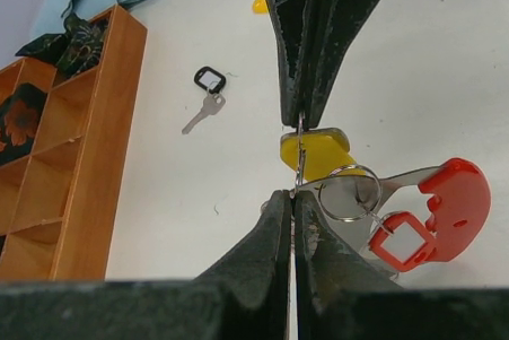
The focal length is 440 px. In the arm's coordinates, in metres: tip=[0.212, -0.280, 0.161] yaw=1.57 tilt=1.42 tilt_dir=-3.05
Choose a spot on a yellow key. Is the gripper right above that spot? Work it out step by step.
Yellow key: at (327, 146)
Where the gripper would land: (425, 279)
Error right in the picture ~ 0.016 m, after correcting for the viewing angle (in raw pixels, the point is left of the landing spot)
Error up in the picture ~ 0.015 m
Picture right, in the arm's axes = (cos(yaw), sin(yaw)) = (cos(1.57), sin(1.57)) = (0.001, 1.000)
Picture up, in the arm's axes = (-sin(yaw), cos(yaw)) = (-1.000, 0.001)
Move = error right * picture right + error up * picture up = 0.016 * (0.001, 1.000) + 0.015 * (-1.000, 0.001) = (-0.015, 0.016) m
New position = tip + move = (0.212, -0.280) + (-0.015, 0.016) = (0.197, -0.264) m
Length of the move = sqrt((-0.015)**2 + 0.016**2) = 0.022 m
Lined up (within 0.02 m)? 0.022 >= 0.02, so no
